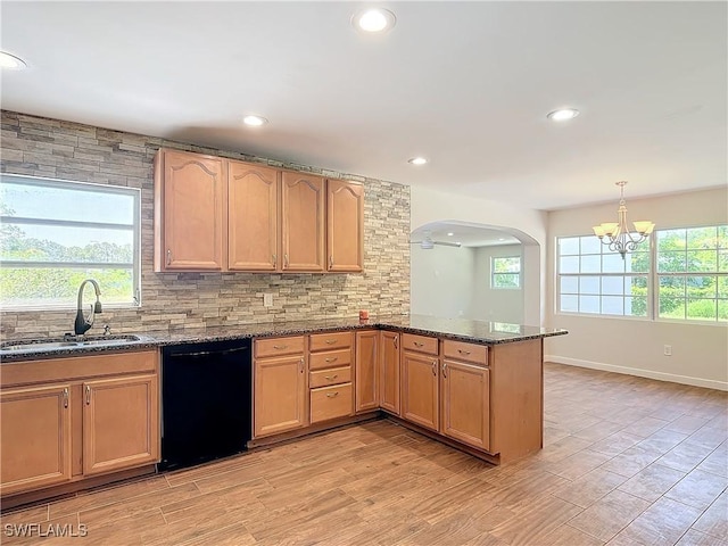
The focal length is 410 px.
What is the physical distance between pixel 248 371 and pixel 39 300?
152 cm

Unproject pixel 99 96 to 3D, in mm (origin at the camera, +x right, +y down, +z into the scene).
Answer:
(-1627, -1088, 2541)

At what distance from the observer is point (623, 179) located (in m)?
4.56

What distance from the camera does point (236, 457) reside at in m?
3.06

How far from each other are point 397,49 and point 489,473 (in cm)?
267

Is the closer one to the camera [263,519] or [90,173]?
[263,519]

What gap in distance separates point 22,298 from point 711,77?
4468 millimetres

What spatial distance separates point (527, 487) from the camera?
103 inches

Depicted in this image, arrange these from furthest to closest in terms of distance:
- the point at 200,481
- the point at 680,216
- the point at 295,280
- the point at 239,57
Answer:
the point at 680,216 → the point at 295,280 → the point at 200,481 → the point at 239,57

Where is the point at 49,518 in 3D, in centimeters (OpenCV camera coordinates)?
(-173, 135, 228)

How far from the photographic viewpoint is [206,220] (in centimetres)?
320

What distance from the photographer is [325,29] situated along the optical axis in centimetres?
184

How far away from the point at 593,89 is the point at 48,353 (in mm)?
3506

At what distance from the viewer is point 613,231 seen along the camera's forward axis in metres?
4.61

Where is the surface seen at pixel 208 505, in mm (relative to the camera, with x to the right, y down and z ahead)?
(-902, 1351, 2400)

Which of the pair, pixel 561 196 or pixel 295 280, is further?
pixel 561 196

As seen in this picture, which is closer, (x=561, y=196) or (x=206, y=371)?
(x=206, y=371)

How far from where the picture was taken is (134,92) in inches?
98.2

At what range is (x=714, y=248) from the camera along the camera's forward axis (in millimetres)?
5148

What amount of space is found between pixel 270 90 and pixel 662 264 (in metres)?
5.65

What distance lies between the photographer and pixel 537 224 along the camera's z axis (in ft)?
21.7

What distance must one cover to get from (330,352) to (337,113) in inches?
76.1

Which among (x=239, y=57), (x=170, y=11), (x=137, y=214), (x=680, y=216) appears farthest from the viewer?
(x=680, y=216)
